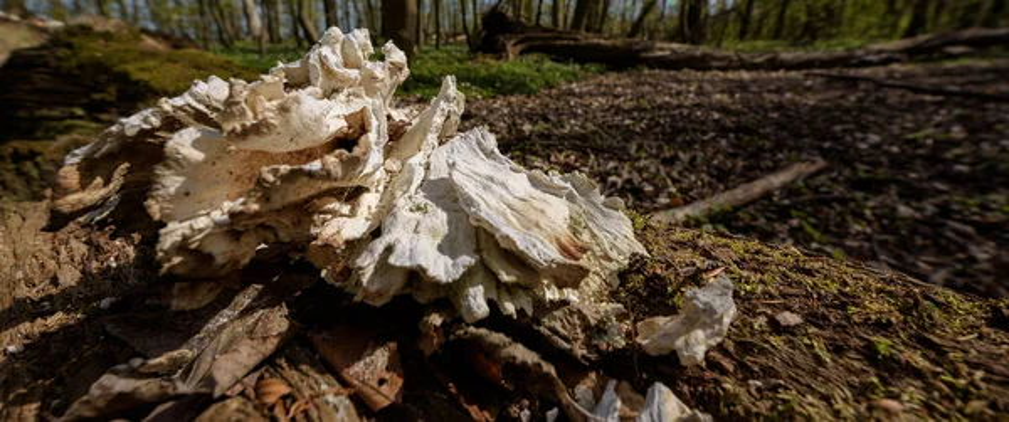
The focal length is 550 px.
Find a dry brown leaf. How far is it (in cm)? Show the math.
Pixel: (362, 363)
Edge pixels: (313, 332), (401, 395)
Span in the image = sqrt((401 - 313)^2 + (395 - 332)^2) = 108 px
Actual span: about 5.0 cm
Distance = focal length * actual span / span in the image = 550 * 5.0 / 108 = 25.5 cm
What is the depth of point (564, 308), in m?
0.269
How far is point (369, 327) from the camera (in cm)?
26.4
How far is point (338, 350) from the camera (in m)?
0.255
